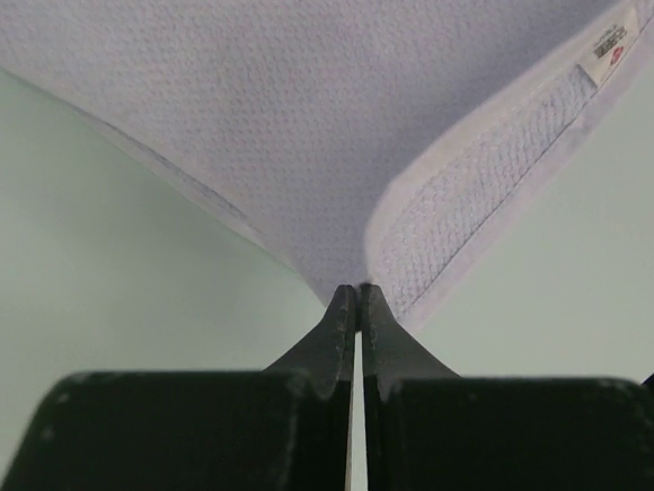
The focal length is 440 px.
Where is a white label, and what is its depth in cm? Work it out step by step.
Location: (610, 49)
Opposite edges: (588, 75), (636, 16)
Apparent span = sqrt((636 - 588)^2 + (75 - 16)^2) = 76 px
Real span ≈ 3.4 cm
Distance from the camera = focal length * real span / apparent span = 440 * 3.4 / 76 = 19.7 cm
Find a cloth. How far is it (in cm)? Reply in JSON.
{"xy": [367, 119], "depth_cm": 20.3}
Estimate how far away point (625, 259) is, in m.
0.241
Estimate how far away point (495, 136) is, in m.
0.216
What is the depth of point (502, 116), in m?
0.211
